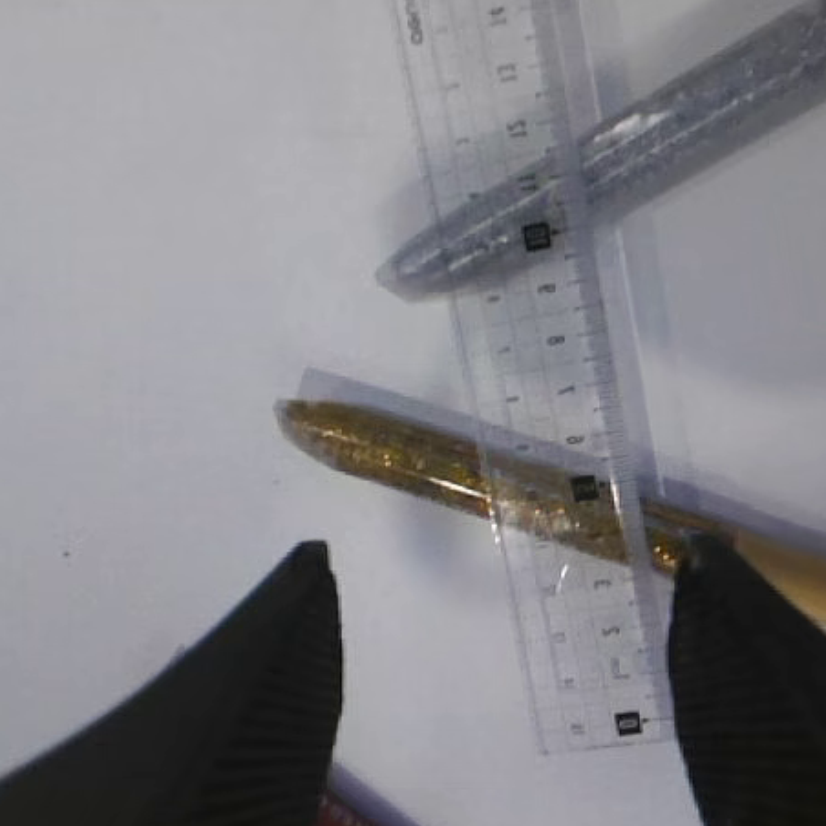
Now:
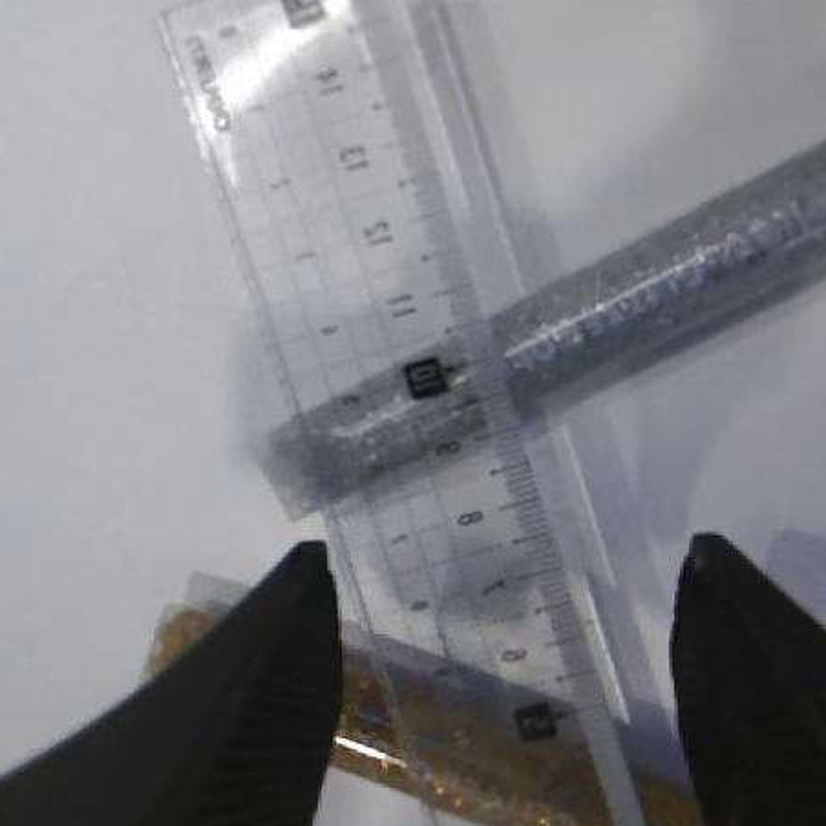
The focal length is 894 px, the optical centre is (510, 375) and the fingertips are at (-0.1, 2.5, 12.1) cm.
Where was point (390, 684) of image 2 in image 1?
[485, 455]
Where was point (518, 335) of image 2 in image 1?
[594, 150]
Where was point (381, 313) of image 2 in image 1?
[502, 132]
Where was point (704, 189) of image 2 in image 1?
[717, 41]
